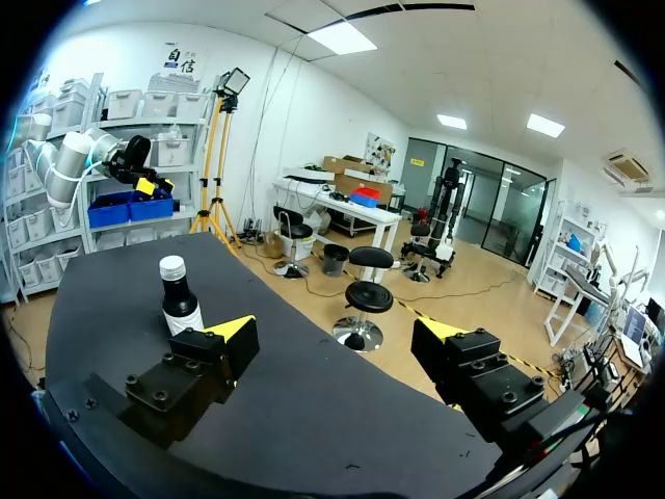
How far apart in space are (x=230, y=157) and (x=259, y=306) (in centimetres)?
226.3

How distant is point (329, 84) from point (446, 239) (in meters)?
2.909

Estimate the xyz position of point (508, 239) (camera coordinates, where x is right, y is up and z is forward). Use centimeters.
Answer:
(404.2, 12.2, 400.8)

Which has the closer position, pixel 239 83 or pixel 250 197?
pixel 239 83

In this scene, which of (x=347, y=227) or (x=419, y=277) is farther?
(x=347, y=227)

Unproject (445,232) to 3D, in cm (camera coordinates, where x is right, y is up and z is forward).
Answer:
(156.3, 18.1, 289.9)

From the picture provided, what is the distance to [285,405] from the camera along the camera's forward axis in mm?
274

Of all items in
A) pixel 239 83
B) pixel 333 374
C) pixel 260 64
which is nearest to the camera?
pixel 333 374

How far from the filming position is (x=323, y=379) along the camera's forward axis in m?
0.339

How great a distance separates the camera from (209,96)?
1.347m

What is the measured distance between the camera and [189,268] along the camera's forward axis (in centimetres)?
56.0

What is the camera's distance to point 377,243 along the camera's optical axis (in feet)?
6.061

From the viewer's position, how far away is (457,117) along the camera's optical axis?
3.131m

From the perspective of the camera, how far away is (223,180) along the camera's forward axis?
2.206m

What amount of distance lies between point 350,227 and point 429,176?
296.9 centimetres

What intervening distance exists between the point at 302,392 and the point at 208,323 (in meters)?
0.250

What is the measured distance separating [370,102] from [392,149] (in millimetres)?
1356

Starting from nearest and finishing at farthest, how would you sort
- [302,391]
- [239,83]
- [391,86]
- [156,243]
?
[302,391]
[156,243]
[239,83]
[391,86]

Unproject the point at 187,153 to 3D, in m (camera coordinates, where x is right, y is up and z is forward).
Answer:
(-1.341, 0.819, 1.500)

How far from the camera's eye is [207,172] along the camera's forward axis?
1.585 metres

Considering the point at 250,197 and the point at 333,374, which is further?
the point at 250,197

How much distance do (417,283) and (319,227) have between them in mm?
1491

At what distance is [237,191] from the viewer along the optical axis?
240.0cm
